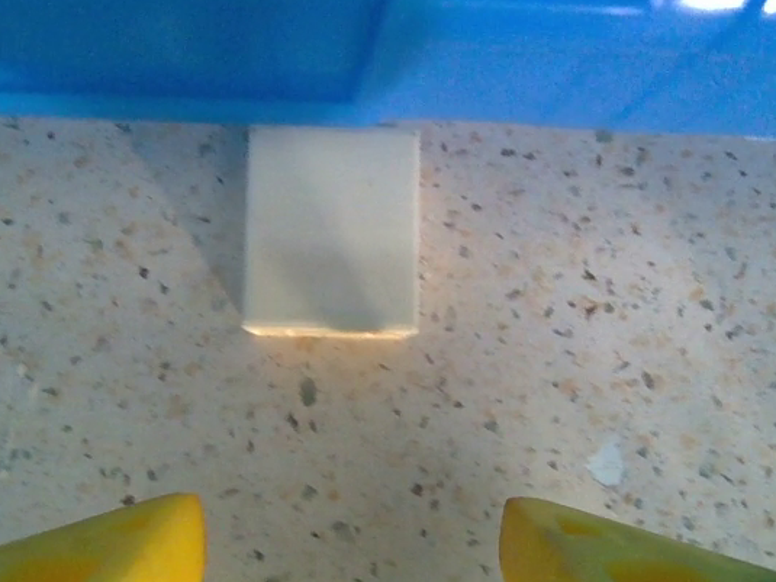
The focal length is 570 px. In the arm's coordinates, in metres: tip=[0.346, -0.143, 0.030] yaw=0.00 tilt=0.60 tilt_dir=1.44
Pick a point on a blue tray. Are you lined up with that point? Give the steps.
Blue tray: pixel (620, 51)
Spot straight below the gripper: (343, 503)
Gap right in the picture ≈ 0.033 m
Gap up in the picture ≈ 0.066 m
Picture right, in the arm's axes = (cos(yaw), sin(yaw)) = (cos(0.00), sin(0.00)) = (1.000, 0.000)
Picture up, in the arm's axes = (-sin(yaw), cos(yaw)) = (0.000, 1.000)
Move = gap right * picture right + gap up * picture up = 0.033 * (1.000, 0.000) + 0.066 * (0.000, 1.000) = (0.033, 0.066) m
Goal = tip + move = (0.346, -0.143) + (0.033, 0.066) = (0.379, -0.077) m
Length of the move = sqrt(0.033^2 + 0.066^2) = 0.074 m
Lined up (within 0.02 m)? 0.074 >= 0.02, so no
